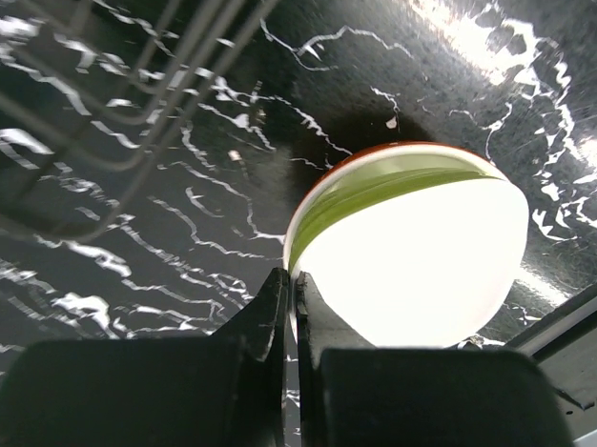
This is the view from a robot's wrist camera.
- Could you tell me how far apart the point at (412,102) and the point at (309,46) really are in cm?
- 6.2 centimeters
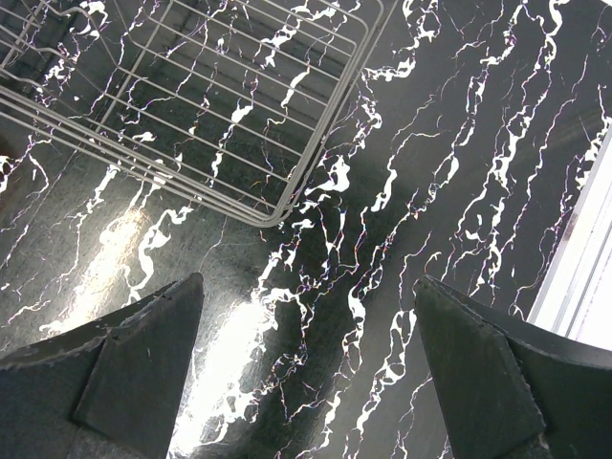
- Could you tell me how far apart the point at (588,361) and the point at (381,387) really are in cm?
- 35.7 centimeters
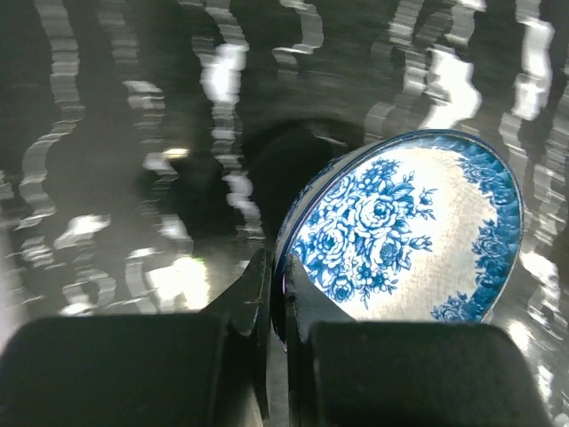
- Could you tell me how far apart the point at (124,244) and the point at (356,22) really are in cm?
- 16.1 centimeters
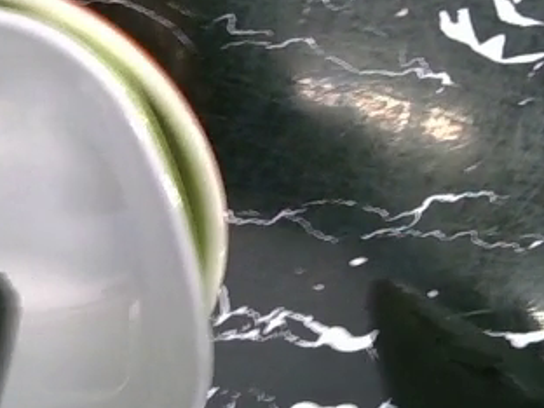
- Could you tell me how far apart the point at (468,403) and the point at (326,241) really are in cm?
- 11.6 centimeters
